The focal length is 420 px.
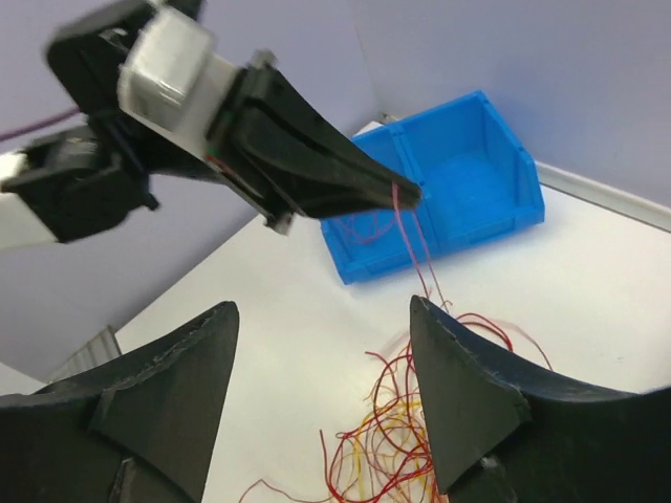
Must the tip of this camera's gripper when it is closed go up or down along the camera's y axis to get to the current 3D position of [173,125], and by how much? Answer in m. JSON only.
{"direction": "up", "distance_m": 0.084}

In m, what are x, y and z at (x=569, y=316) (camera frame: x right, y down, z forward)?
(0.290, 0.078, 0.513)

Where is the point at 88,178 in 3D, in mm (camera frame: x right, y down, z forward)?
(-169, -52, 279)

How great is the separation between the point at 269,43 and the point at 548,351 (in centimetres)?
66.3

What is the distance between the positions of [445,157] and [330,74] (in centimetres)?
29.4

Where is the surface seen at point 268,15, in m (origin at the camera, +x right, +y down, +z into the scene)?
(-0.119, -0.413, 0.708)

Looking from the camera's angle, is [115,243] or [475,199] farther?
[115,243]

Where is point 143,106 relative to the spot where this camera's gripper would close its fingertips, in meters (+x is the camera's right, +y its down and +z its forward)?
(-0.086, -0.088, 0.043)

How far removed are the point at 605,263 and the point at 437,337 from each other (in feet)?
1.780

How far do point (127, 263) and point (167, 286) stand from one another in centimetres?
9.8

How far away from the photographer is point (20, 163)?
294 millimetres

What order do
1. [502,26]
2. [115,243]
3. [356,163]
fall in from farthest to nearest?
1. [115,243]
2. [502,26]
3. [356,163]

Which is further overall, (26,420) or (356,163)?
(356,163)

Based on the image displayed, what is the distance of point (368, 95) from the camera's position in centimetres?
92.0

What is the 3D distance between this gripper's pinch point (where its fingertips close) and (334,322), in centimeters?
48.5

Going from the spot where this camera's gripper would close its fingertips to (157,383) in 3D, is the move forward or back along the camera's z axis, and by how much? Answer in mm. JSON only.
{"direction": "back", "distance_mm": 66}

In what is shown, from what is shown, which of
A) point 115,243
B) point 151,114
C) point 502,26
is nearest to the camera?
point 151,114

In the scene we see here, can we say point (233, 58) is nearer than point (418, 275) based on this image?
No

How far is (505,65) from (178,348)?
666mm

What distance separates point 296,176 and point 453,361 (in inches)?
7.05

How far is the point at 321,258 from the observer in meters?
0.717

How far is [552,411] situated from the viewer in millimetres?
51

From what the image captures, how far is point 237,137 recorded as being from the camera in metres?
0.226

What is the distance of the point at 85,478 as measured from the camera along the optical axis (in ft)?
0.204

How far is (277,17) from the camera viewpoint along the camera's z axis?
719 millimetres

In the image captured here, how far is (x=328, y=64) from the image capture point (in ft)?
2.702

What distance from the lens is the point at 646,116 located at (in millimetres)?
506
